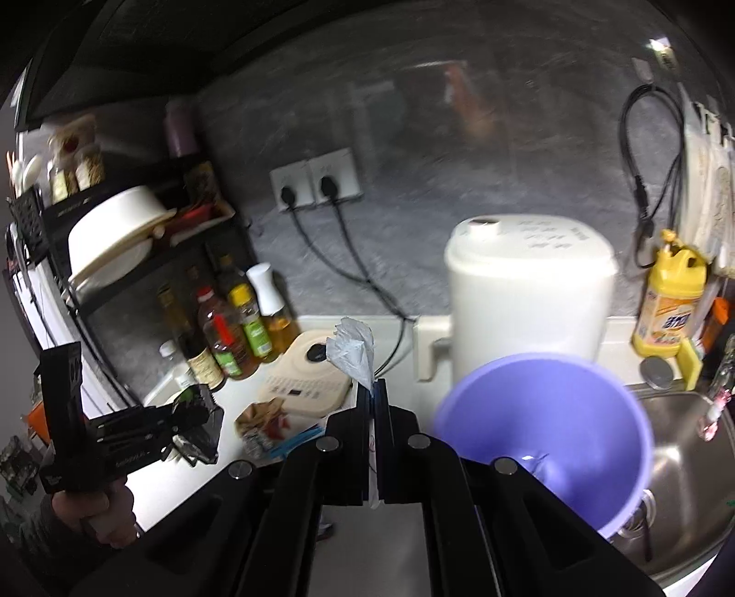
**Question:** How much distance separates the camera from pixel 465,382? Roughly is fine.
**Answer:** 238 millimeters

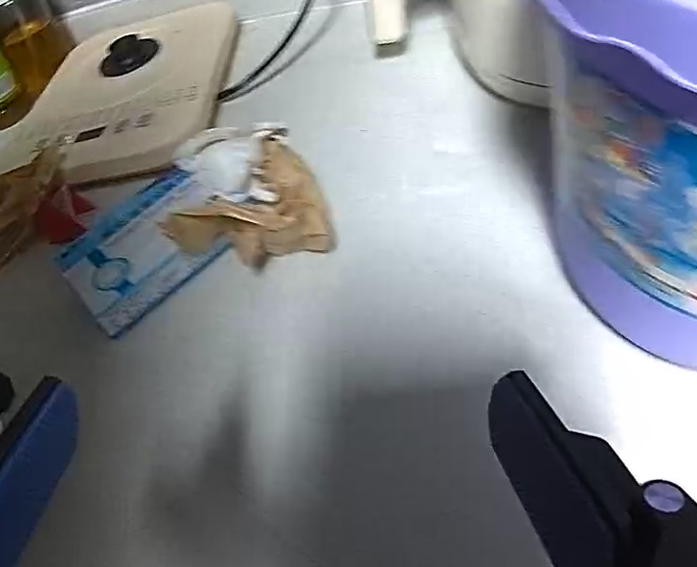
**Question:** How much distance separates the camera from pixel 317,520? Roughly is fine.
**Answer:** 216 millimeters

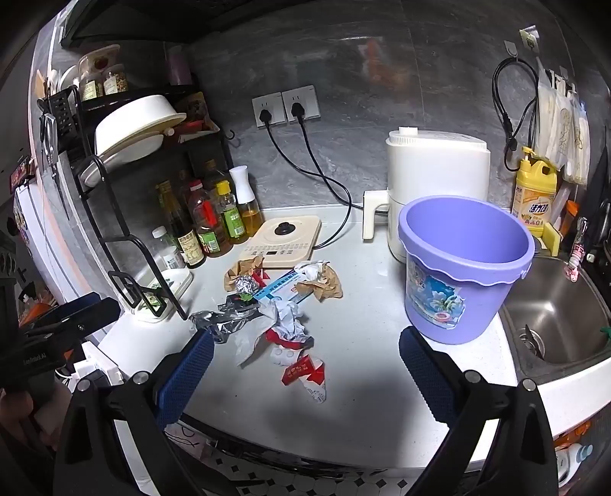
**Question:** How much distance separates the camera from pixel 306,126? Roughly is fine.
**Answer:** 534 millimeters

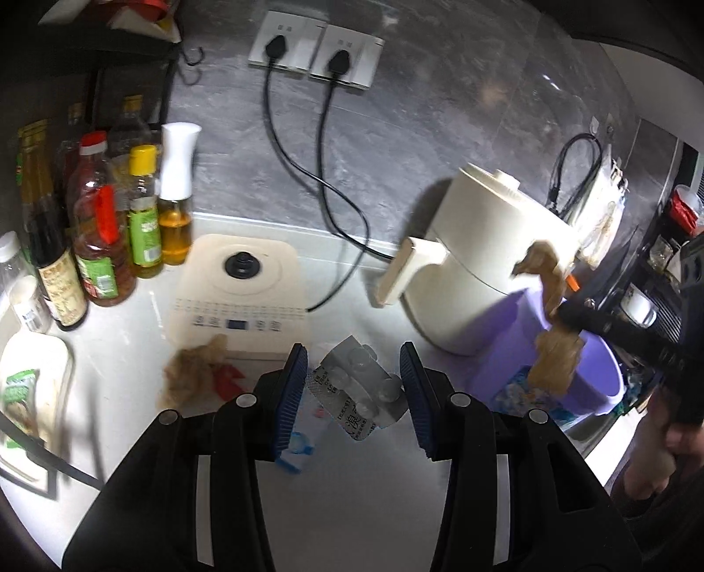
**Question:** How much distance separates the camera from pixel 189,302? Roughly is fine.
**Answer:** 281 millimeters

